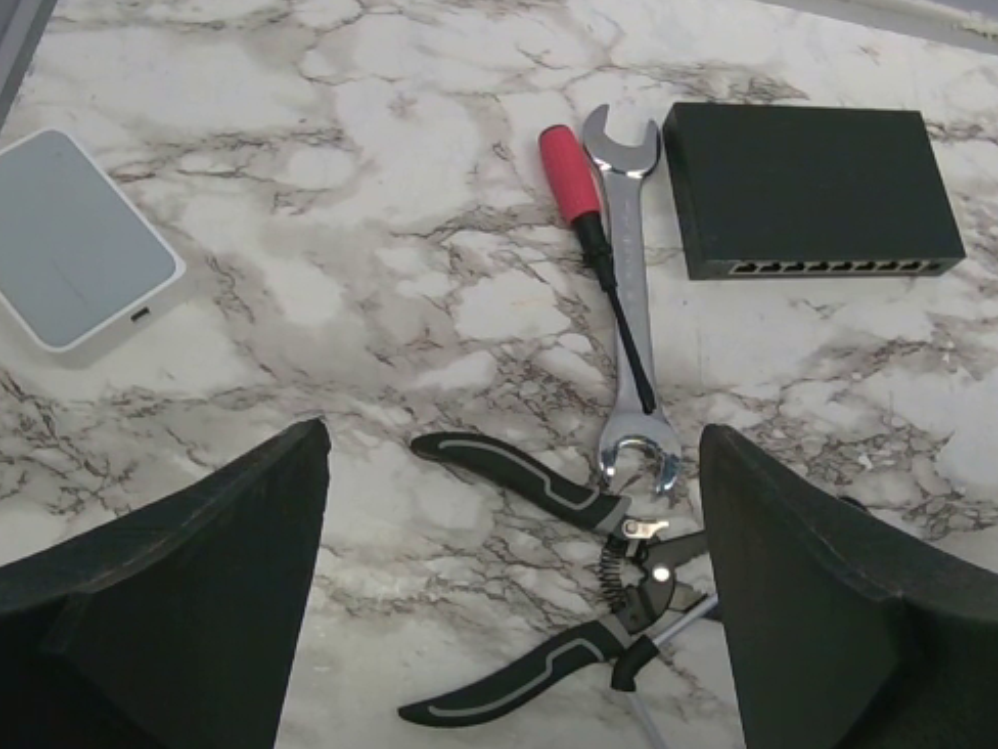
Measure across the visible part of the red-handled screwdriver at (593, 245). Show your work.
Real size ≈ 16.5 cm
Edges: (554, 126), (649, 411)
Apparent size = √((649 − 554)² + (411 − 126)²) = 300 px
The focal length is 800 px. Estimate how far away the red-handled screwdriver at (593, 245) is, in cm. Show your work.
Distance = focal length × real size / apparent size = 800 × 16.5 / 300 = 44.0 cm
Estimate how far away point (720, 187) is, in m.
0.434
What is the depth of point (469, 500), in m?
0.370
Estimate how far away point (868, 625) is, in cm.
7.1
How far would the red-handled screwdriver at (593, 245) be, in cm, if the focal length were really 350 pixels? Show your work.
Distance = focal length × real size / apparent size = 350 × 16.5 / 300 = 19.2 cm
